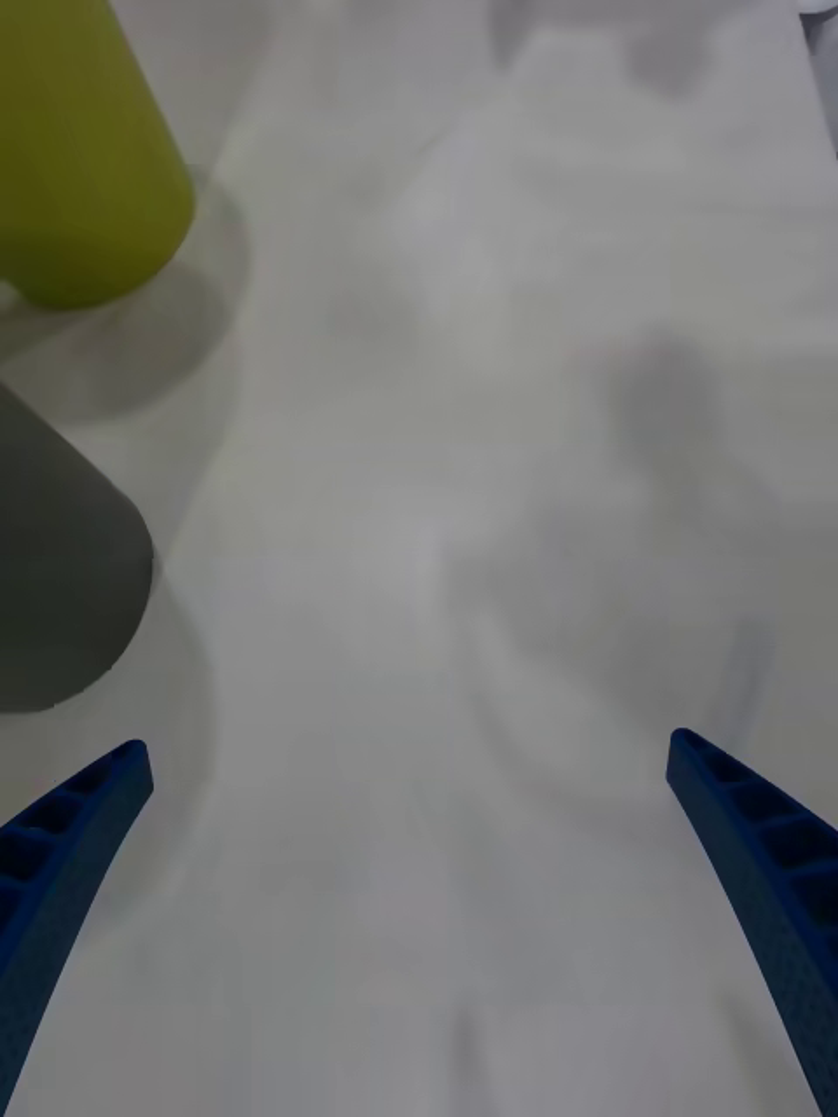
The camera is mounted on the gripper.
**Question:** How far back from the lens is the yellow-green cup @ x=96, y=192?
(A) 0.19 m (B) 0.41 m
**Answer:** B

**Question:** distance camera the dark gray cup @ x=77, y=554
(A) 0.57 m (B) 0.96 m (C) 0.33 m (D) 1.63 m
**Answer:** C

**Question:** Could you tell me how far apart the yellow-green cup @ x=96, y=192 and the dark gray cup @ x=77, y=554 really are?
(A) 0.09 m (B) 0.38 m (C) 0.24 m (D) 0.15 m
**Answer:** C

